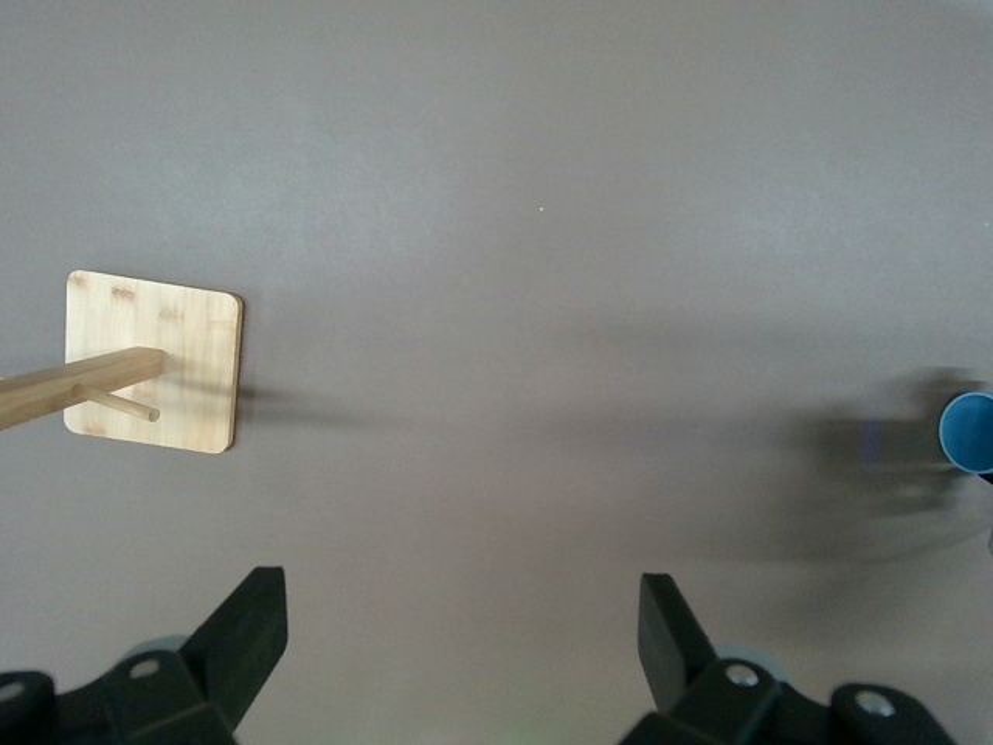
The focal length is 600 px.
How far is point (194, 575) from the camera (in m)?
0.632
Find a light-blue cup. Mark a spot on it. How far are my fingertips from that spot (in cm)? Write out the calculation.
Where the fingertips would meet: pixel (463, 606), depth ≈ 16.4 cm
Light-blue cup: pixel (967, 419), depth ≈ 58.2 cm
Forward = object depth - fingertip depth = 58.2 - 16.4 = 41.8 cm
Right of the fingertips ≈ 46.6 cm
Down from the fingertips ≈ -2.2 cm
Straight-line distance = √(forward² + right² + down²) = √(41.8² + 46.6² + (-2.2)²) = 62.6 cm
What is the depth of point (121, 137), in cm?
55.1
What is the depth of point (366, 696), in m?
0.662
